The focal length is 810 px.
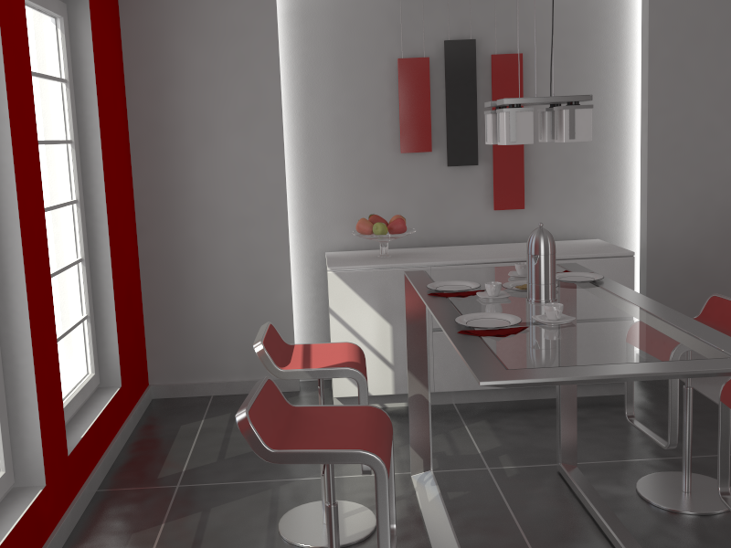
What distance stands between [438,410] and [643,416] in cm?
115

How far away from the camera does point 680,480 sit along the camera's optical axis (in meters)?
3.75

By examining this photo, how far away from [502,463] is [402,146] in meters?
2.16

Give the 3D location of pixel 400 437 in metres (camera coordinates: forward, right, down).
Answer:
(4.41, 0.19, 0.88)

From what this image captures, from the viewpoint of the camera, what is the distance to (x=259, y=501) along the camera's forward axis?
370cm

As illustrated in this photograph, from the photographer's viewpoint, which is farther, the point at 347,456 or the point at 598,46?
the point at 598,46

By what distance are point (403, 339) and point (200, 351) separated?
4.44ft

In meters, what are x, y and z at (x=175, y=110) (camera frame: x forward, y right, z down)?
(4.94, -1.17, -1.01)

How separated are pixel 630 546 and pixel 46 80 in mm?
3260

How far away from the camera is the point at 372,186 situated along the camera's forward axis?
17.4 ft

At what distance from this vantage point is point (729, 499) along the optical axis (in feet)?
9.64

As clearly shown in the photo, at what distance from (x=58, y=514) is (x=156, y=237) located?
209cm

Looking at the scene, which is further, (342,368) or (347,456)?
(342,368)

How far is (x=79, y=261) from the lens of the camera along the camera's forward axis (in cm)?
421

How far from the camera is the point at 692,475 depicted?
3.81 m

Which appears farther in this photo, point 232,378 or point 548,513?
point 232,378

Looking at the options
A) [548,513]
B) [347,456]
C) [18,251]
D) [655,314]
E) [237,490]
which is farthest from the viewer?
[237,490]

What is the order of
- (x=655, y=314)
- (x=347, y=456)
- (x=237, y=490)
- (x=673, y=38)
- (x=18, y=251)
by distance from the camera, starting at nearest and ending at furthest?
(x=347, y=456) → (x=655, y=314) → (x=18, y=251) → (x=237, y=490) → (x=673, y=38)

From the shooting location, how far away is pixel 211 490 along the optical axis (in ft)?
12.6

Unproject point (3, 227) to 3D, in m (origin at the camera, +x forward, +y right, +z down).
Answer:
(3.05, -1.38, -0.18)

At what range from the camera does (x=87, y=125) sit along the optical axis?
4.25m

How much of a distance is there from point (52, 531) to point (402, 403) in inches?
87.5

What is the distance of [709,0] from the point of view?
5041 millimetres
